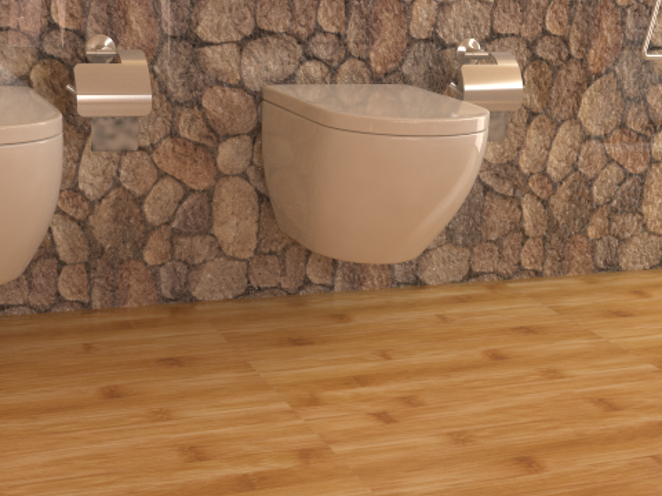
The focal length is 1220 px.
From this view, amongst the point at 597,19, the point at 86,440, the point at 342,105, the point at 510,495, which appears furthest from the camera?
the point at 597,19

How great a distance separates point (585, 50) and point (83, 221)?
131 cm

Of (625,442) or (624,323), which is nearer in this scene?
(625,442)

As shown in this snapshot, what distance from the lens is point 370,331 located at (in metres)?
2.74

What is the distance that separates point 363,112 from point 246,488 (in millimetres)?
851

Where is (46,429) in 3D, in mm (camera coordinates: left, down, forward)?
(500, 318, 2126)

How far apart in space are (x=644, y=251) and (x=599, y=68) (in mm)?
531

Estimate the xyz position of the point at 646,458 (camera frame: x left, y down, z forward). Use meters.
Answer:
(-0.55, 0.37, 2.13)

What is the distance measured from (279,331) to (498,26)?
0.92 m

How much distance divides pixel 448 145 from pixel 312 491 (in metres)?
0.81

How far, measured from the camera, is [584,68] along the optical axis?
3097 mm

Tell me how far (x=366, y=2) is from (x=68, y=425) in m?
1.23

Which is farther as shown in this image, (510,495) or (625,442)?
(625,442)

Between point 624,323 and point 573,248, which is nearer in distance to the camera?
point 624,323

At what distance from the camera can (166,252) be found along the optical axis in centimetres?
280

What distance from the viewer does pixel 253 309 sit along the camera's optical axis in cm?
286

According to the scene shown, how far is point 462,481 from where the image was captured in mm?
2002

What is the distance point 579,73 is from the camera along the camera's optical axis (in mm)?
3097

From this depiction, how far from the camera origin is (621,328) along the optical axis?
112 inches

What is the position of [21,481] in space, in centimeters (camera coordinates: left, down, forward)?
(49, 37, 192)

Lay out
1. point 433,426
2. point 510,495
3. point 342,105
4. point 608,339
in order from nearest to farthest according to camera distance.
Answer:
point 510,495, point 433,426, point 342,105, point 608,339

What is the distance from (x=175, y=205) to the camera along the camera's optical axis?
2777 millimetres

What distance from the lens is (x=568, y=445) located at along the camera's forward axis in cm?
217
